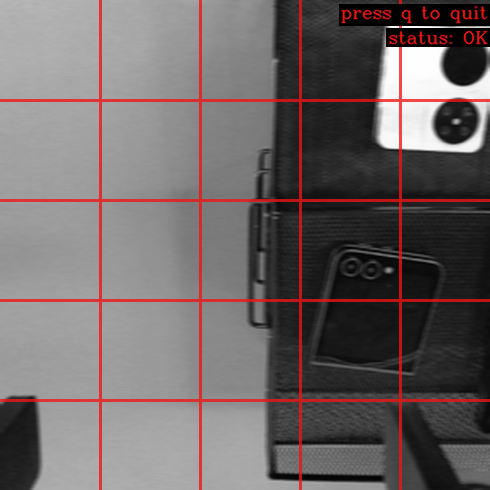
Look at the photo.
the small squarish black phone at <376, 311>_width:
2.8 inches
